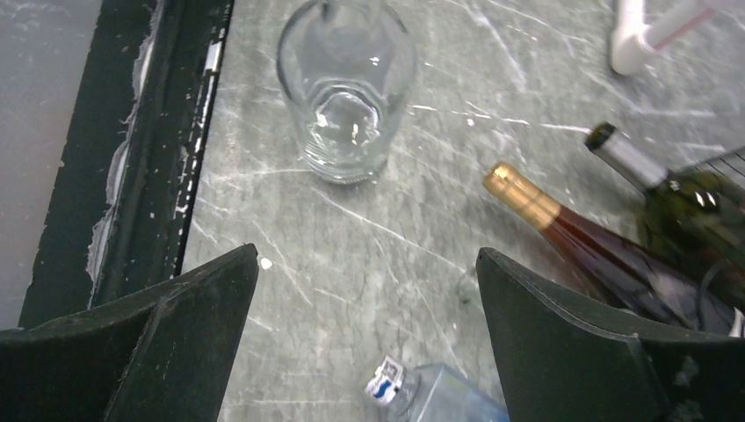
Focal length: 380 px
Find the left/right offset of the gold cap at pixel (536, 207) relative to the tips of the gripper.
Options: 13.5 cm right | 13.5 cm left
13.5 cm right
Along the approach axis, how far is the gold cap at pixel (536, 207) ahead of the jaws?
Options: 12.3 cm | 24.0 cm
12.3 cm
